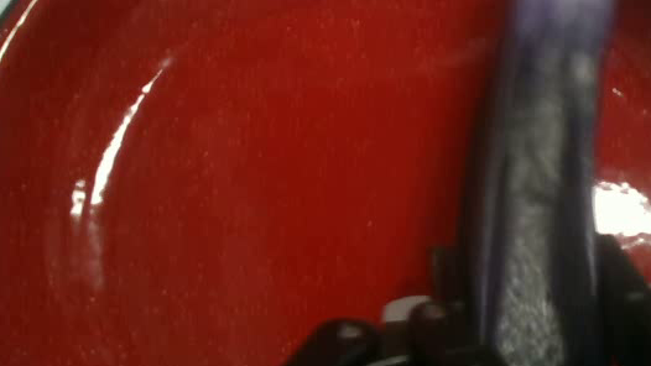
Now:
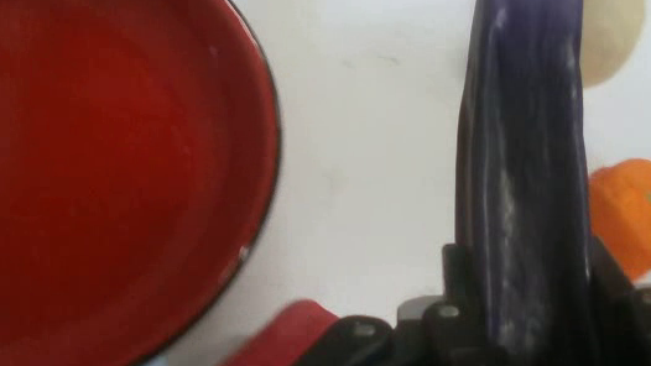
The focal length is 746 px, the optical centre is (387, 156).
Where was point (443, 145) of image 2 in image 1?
out of view
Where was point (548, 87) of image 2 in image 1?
moved
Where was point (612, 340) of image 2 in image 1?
on the gripper
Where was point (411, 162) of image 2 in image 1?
out of view
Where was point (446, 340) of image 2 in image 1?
on the gripper
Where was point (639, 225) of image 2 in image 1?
out of view
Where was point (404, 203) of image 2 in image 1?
out of view
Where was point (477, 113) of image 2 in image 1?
moved
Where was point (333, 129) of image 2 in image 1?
out of view
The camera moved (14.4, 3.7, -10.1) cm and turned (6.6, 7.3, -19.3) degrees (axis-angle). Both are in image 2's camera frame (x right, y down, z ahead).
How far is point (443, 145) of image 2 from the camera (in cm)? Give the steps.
In image 1: out of view, so can't triangulate
Depth ≈ 41.1 cm
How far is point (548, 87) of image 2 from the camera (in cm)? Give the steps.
In image 1: it moved, so can't triangulate
Depth ≈ 17.3 cm
